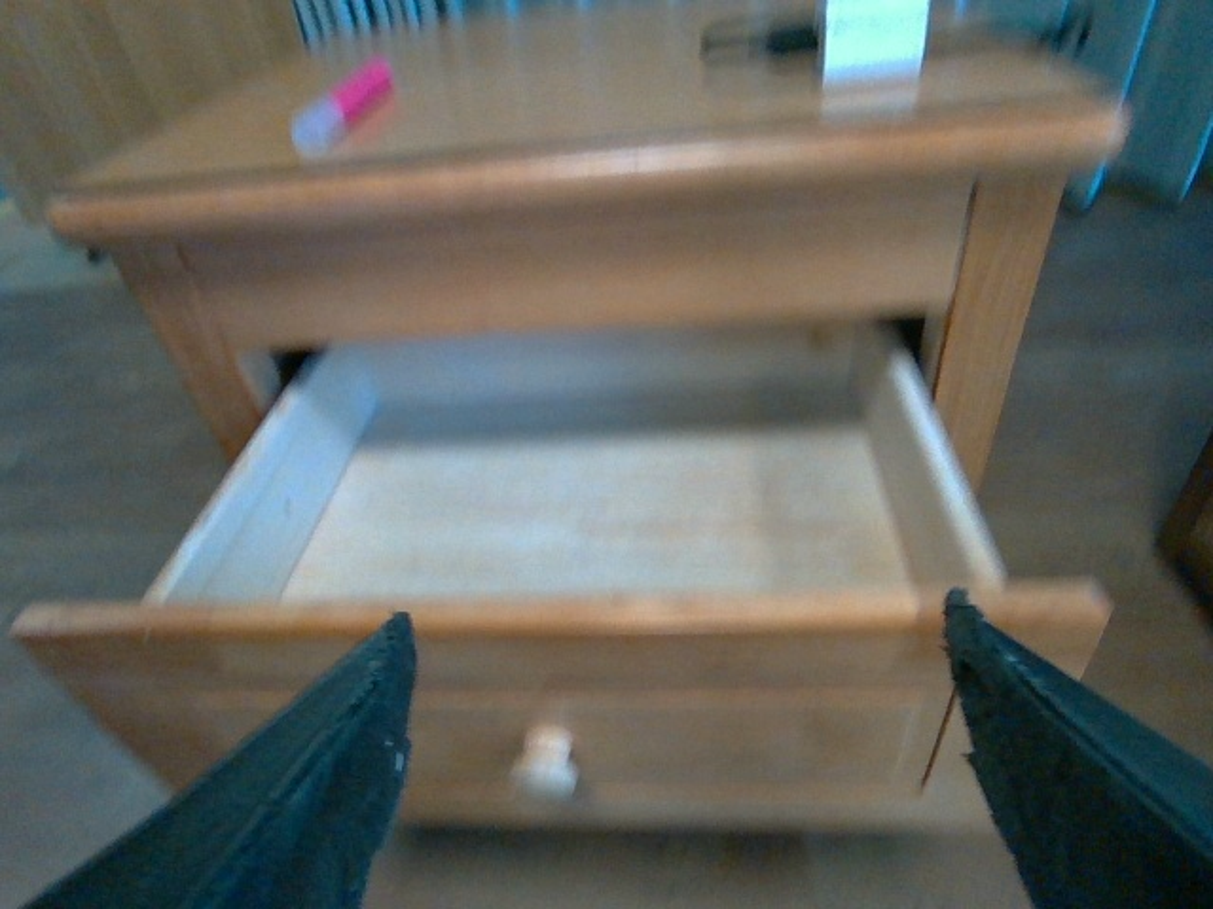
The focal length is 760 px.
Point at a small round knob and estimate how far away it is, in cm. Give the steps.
Location: (548, 760)
Edges: (544, 724), (544, 796)
Size in pixels = 796 - 724 = 72 px
Actual size ≈ 2.7 cm
Depth = focal length × actual size / size in pixels = 760 × 2.7 / 72 = 28.5 cm
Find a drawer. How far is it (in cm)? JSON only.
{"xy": [759, 731], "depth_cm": 27.5}
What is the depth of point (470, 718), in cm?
28.4
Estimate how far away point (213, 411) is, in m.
0.45
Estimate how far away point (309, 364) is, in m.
0.46
